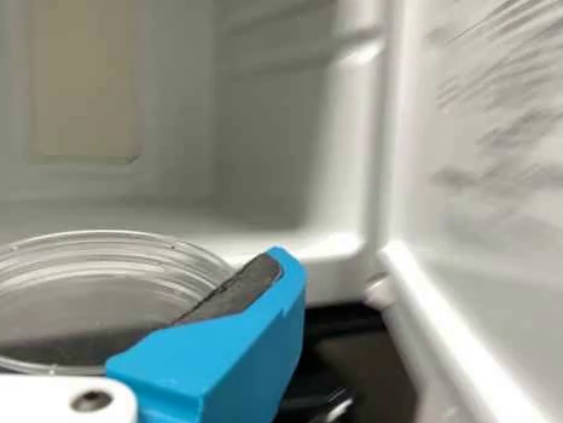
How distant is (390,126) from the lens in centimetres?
33.4

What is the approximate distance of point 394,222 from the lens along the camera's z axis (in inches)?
13.42

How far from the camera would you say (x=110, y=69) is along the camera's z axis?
522 millimetres

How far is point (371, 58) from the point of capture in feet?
1.109

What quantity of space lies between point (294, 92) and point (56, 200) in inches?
10.30

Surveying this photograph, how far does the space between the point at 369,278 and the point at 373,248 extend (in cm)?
2.1

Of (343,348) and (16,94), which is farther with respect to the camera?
(16,94)

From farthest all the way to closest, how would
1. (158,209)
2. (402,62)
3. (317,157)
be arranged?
(158,209) → (317,157) → (402,62)

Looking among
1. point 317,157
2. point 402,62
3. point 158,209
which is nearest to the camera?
point 402,62

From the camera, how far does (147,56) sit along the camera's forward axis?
1.748 ft

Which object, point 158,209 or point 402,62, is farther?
point 158,209

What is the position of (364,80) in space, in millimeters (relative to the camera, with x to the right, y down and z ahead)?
(52, -82, 345)

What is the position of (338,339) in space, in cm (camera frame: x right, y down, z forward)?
(3.6, 8.1, 34.6)

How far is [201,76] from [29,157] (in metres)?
0.185

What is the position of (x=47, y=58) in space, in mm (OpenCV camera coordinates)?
(-215, -141, 496)

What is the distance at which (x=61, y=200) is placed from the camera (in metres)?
0.525

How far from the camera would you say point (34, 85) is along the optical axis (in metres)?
0.497

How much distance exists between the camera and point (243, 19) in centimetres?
49.5

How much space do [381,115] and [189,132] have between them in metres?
0.281

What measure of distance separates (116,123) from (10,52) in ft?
0.364

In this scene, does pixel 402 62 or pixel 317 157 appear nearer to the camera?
pixel 402 62

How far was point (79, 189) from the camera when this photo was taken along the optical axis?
0.531m

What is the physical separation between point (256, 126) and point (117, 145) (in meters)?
0.152
